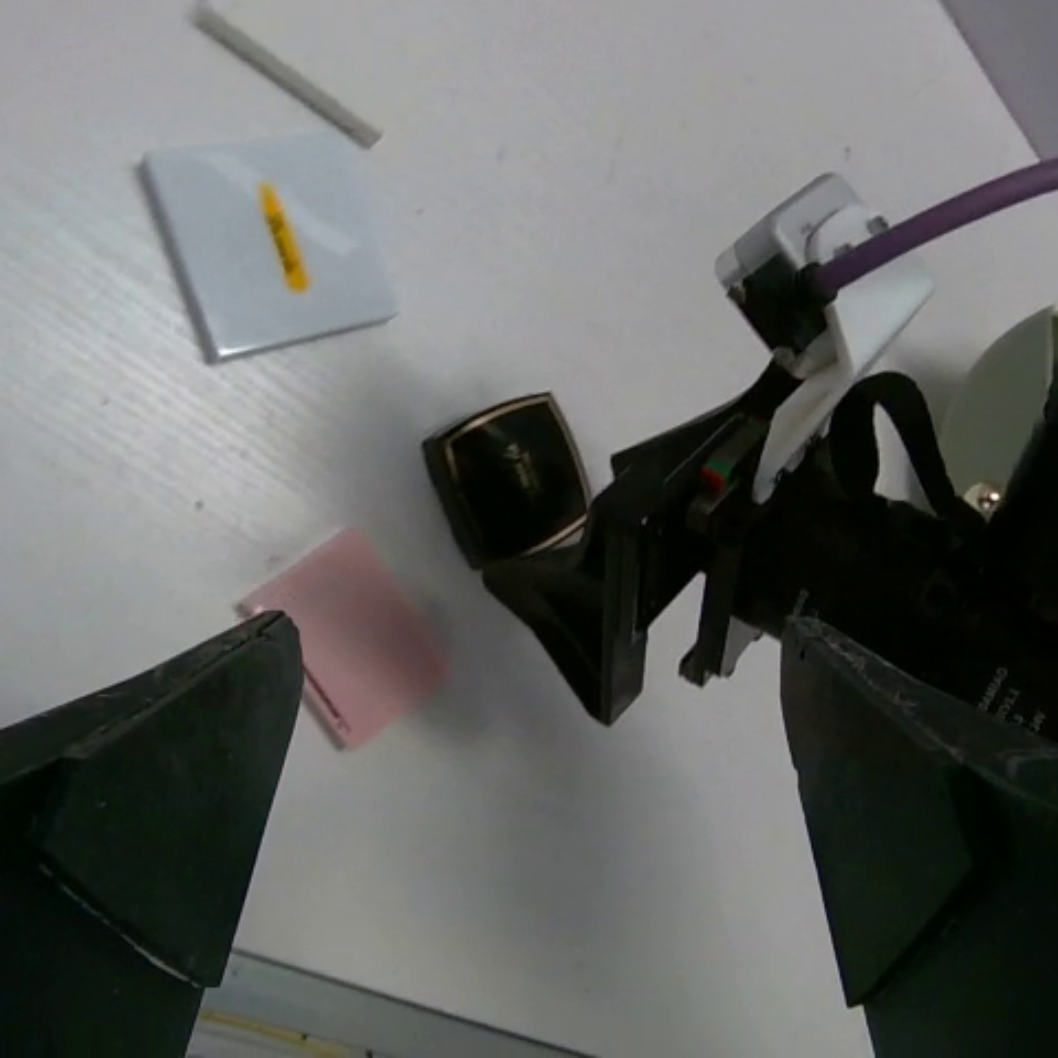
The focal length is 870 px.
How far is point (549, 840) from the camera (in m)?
0.402
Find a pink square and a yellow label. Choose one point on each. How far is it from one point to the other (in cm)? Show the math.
Pink square: at (375, 662), depth ~ 34.5 cm
Yellow label: at (278, 221), depth ~ 32.7 cm
Offset in the image plane ~ 17.3 cm
Depth offset = 34.5 - 32.7 = 1.8 cm
Straight-line distance = sqrt(offset in the image plane**2 + depth offset**2) = sqrt(17.3**2 + 1.8**2) = 17.4 cm
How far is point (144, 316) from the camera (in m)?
0.308
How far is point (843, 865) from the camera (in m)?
0.114
